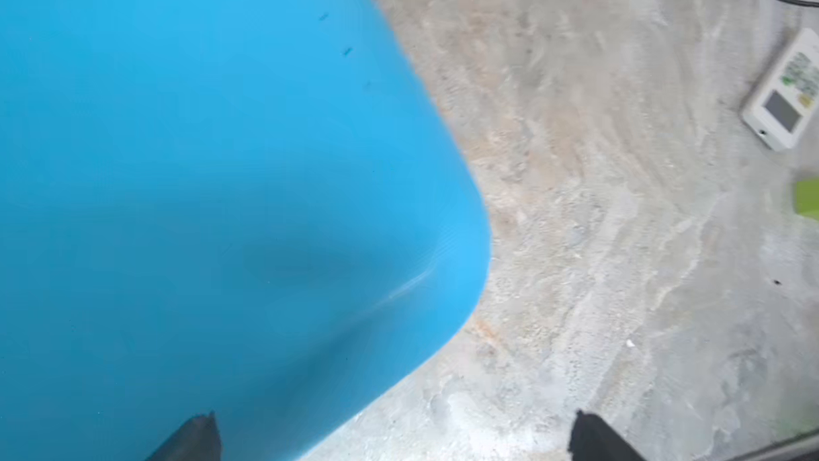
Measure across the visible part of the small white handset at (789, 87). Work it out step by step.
True size: about 6.0 cm
Endpoints: (766, 71), (817, 107)
Size in pixels = sqrt((817 - 766)^2 + (107 - 71)^2) = 62 px
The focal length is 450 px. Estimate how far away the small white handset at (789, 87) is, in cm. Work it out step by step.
Depth = focal length * true size / size in pixels = 450 * 6.0 / 62 = 43.5 cm
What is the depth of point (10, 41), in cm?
11.8
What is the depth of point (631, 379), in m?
0.374
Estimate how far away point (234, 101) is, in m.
0.129
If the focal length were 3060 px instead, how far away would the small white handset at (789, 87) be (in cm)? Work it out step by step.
Depth = focal length * true size / size in pixels = 3060 * 6.0 / 62 = 296.1 cm
